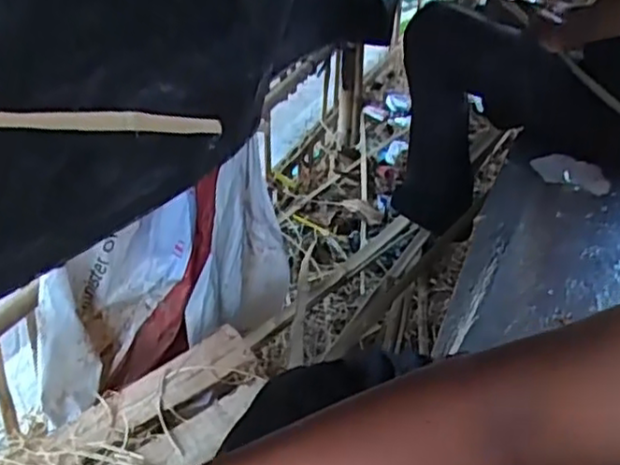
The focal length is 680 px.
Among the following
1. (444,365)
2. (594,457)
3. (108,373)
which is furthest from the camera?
(108,373)

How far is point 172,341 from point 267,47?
564 millimetres

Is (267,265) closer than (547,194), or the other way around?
(547,194)

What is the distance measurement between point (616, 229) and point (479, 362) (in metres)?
0.664

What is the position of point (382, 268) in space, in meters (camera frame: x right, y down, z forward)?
(0.190, 0.098, 1.765)

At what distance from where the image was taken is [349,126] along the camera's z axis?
210.6cm

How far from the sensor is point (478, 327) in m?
0.823

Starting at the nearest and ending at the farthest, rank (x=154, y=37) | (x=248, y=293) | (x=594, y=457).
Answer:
(x=594, y=457) → (x=154, y=37) → (x=248, y=293)

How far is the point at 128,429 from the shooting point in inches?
37.51

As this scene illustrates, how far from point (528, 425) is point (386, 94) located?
6.803ft

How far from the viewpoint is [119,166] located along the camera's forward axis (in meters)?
0.918

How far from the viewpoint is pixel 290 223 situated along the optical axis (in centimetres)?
187.2

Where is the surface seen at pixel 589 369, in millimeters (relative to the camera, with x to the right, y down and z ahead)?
(148, 72, 352)

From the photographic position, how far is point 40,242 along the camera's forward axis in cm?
90.5

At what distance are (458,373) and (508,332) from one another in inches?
17.42

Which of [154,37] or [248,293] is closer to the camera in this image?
[154,37]

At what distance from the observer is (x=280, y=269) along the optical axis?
1.399m

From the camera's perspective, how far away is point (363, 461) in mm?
392

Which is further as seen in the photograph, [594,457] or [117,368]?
[117,368]

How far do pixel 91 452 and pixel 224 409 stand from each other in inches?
7.45

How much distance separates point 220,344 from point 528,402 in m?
0.729

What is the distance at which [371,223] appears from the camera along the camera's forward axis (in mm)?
1880

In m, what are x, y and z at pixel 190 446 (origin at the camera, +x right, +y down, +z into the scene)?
(-0.164, 0.295, 0.919)
